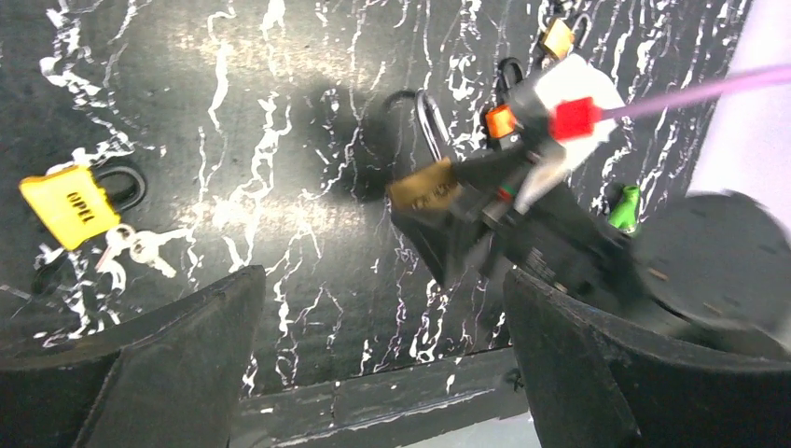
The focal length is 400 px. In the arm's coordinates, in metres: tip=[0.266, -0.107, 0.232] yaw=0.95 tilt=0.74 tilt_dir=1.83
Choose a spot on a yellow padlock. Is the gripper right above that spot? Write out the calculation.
Yellow padlock: pixel (64, 195)
Going straight down, the gripper lands at: (250, 172)
Error right in the picture ≈ -0.120 m
Error up in the picture ≈ 0.003 m
Picture right, in the arm's axes = (cos(yaw), sin(yaw)) = (cos(0.95), sin(0.95)) = (0.582, 0.813)
Picture up, in the arm's axes = (-sin(yaw), cos(yaw)) = (-0.813, 0.582)
Move = error right × picture right + error up × picture up = -0.120 × (0.582, 0.813) + 0.003 × (-0.813, 0.582) = (-0.072, -0.096) m
New position = tip + move = (0.266, -0.107) + (-0.072, -0.096) = (0.194, -0.203) m
Length of the move = √((-0.072)² + (-0.096)²) = 0.120 m
Lined up (within 0.02 m)? 0.120 ≥ 0.02, so no
